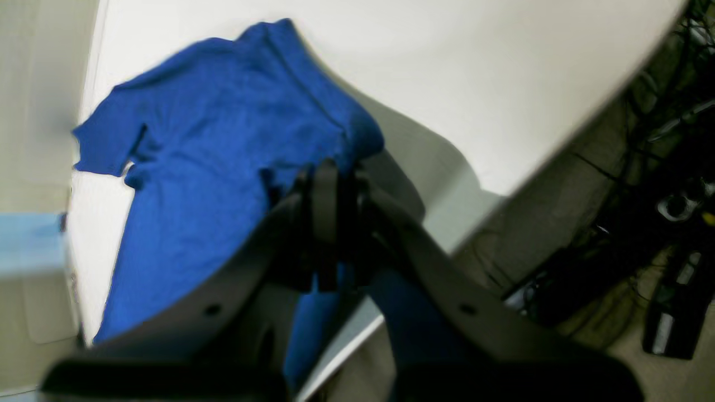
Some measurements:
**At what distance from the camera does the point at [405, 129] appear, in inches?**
Approx. 6.5 in.

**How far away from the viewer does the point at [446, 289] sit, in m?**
Approx. 0.063 m.

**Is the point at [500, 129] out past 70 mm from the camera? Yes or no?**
Yes.

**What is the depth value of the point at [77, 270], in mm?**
Approx. 672 mm.

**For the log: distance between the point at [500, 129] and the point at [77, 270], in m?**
Approx. 0.887 m.

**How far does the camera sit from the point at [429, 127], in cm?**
Approx. 15.5 cm.

